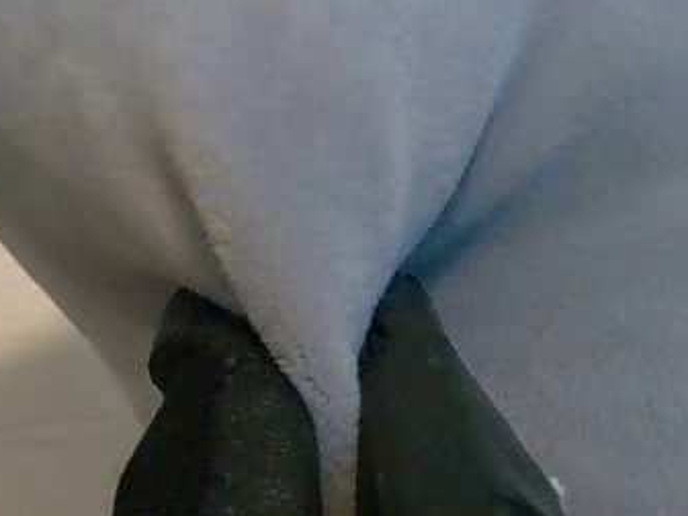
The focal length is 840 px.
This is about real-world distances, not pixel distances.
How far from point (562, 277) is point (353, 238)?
0.042 meters

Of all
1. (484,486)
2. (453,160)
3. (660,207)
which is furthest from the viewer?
(660,207)

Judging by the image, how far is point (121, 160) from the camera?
0.277 feet

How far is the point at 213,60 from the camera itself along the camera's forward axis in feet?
0.261

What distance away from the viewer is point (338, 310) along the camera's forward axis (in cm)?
7.3

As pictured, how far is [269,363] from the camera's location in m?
0.071

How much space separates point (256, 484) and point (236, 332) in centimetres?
1.6

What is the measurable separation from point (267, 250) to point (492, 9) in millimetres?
44

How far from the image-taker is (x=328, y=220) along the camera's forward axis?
76 millimetres

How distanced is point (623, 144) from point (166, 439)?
0.073m

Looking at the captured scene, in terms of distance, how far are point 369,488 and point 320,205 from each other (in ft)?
0.082

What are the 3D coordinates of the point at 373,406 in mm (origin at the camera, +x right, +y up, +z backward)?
(2, -12, -68)

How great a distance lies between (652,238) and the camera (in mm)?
113

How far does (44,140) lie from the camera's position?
0.316 feet

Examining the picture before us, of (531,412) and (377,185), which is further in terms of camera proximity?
(531,412)

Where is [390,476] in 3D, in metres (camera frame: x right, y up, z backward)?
(0.003, -0.016, -0.063)

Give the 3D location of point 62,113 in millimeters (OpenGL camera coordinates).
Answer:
(-32, 16, -92)

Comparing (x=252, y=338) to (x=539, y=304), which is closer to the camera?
(x=252, y=338)

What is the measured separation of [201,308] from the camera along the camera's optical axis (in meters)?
0.078

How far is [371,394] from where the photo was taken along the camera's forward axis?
2.72 inches

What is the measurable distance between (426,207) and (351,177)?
1.2cm

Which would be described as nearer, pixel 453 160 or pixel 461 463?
pixel 461 463

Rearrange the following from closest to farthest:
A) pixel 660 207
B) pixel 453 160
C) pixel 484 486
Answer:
pixel 484 486
pixel 453 160
pixel 660 207
